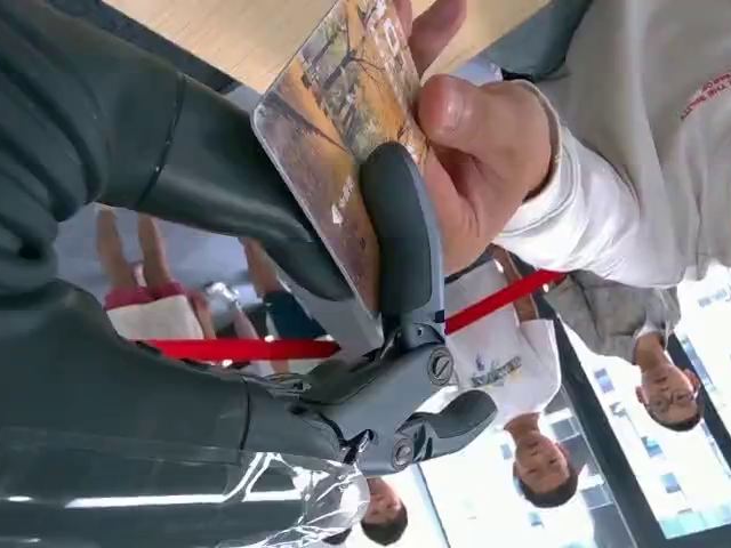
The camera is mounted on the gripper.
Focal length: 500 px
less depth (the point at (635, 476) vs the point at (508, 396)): the point at (508, 396)
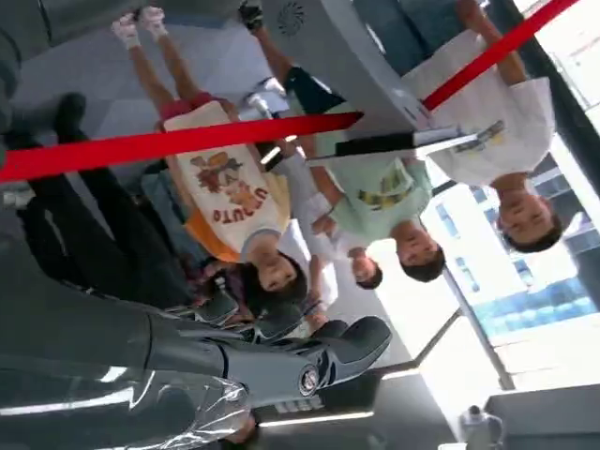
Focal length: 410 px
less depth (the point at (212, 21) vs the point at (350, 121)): the point at (350, 121)
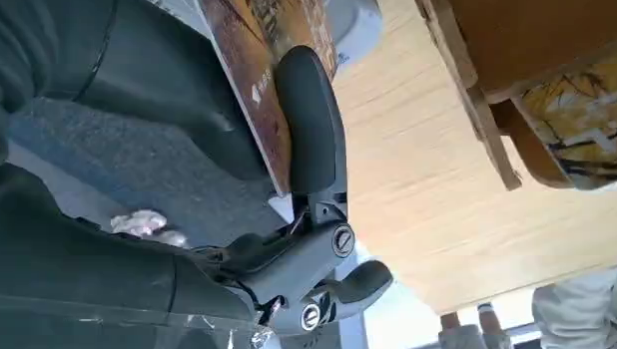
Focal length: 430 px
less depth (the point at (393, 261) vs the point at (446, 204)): the point at (446, 204)
